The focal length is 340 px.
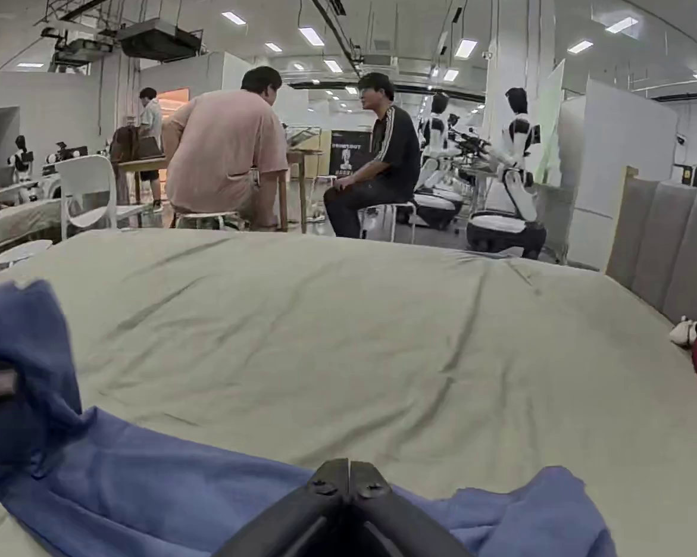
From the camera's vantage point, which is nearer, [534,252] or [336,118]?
[534,252]

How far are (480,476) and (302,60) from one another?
8.730 meters

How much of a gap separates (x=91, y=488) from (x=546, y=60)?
6.677m

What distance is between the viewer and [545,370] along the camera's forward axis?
415mm

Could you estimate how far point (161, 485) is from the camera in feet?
0.672

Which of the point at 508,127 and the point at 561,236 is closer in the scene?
the point at 508,127

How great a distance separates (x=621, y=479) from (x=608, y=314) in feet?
1.695

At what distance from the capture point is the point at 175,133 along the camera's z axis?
1376 mm

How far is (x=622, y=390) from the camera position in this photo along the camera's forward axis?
36.8 cm

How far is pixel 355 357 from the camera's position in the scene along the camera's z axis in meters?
0.427

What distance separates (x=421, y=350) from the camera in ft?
1.485

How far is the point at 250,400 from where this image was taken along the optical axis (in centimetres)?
33.8

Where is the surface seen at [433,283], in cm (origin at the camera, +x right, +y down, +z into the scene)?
(18.2, 0.9, 71.1)

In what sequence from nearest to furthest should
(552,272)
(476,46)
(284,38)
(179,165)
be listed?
(552,272), (179,165), (476,46), (284,38)

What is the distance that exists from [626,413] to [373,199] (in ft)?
6.228

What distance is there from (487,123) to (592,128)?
3132 millimetres

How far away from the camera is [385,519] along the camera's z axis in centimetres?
6.7

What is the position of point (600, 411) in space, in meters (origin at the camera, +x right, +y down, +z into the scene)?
(0.323, 0.161, 0.329)

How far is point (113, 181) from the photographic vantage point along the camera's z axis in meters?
1.410

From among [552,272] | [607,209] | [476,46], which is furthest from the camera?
[476,46]

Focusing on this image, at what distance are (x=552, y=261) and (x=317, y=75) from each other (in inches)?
272.84

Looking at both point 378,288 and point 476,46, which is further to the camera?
point 476,46

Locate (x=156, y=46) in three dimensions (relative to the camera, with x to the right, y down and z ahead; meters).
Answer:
(-3.721, -4.653, 4.985)
